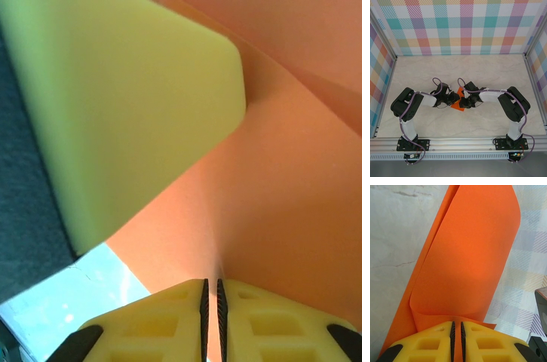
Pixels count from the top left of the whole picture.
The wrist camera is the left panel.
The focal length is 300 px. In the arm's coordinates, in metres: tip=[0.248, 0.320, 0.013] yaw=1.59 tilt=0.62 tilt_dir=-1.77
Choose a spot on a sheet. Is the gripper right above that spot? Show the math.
Sheet: at (311, 203)
Spot straight below the gripper: (219, 288)
Offset right in the picture ~ 0.026 m
Offset up in the picture ~ 0.036 m
Picture right, in the arm's axes = (cos(yaw), sin(yaw)) = (cos(1.59), sin(1.59)) = (-0.019, 1.000)
Picture up, in the arm's axes = (-sin(yaw), cos(yaw)) = (-1.000, -0.019)
Move = offset right * picture right + offset up * picture up = 0.026 * (-0.019, 1.000) + 0.036 * (-1.000, -0.019) = (-0.036, 0.025) m
Goal = tip + move = (0.248, 0.320) + (-0.036, 0.025) = (0.212, 0.345) m
Distance to move = sqrt((-0.036)**2 + 0.025**2) = 0.044 m
Lined up (within 0.02 m)? 0.044 >= 0.02, so no
